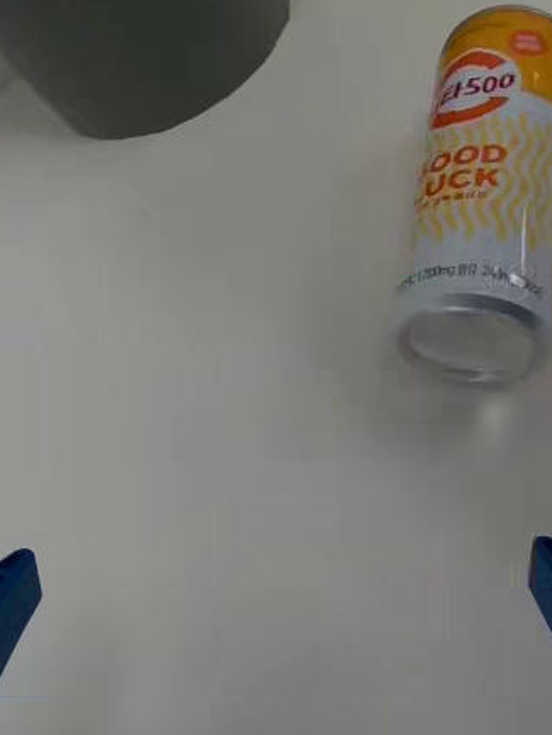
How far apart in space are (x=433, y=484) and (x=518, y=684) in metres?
0.06

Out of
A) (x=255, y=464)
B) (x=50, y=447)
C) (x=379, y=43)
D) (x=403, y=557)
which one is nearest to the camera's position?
(x=403, y=557)

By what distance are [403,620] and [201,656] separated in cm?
6.7

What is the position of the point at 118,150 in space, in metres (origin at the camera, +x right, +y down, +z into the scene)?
(-0.088, -0.121, 0.374)

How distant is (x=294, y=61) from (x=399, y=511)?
25.7 cm

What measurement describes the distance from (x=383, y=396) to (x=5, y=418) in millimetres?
173

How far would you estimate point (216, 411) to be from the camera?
26.2cm

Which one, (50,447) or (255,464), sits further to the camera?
(50,447)

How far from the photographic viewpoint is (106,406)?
28.5cm

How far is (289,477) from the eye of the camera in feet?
0.77

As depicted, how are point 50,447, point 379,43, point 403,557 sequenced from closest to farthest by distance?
point 403,557, point 50,447, point 379,43

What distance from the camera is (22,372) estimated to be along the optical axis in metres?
0.31

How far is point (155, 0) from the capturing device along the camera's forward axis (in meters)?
0.31

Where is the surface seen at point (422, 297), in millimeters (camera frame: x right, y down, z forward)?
(44, -21, 199)

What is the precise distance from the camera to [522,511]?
0.20m

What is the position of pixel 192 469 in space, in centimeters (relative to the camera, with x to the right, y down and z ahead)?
(-3.1, 3.9, 25.3)

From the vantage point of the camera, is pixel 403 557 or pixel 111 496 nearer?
pixel 403 557

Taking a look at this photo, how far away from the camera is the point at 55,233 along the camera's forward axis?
358mm

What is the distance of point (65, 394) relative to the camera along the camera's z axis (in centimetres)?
29.7

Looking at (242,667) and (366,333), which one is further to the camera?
(366,333)

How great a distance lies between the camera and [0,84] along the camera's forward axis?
1.488ft

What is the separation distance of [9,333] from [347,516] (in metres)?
0.20

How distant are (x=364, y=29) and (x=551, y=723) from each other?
1.072ft
